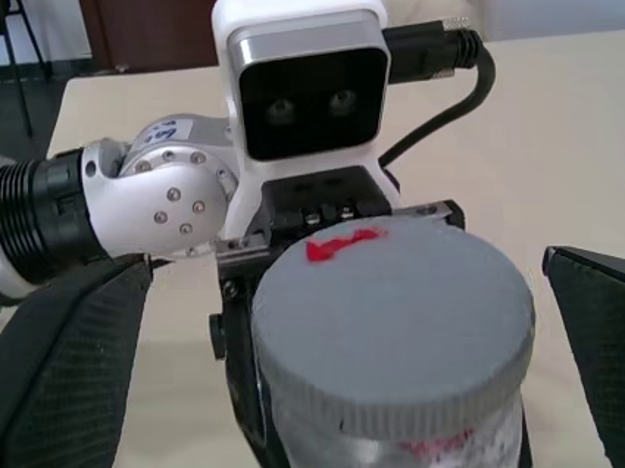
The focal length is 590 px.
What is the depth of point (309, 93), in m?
0.150
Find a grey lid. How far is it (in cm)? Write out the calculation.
Pixel: (397, 337)
Edges: (253, 328), (533, 328)
Size in pixels = 533 − 253 = 280 px
Physical size ≈ 4.1 cm
Distance = focal length × physical size ÷ size in pixels = 590 × 4.1 ÷ 280 = 8.6 cm
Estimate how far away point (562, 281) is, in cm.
9.5
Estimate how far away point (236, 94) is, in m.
0.145
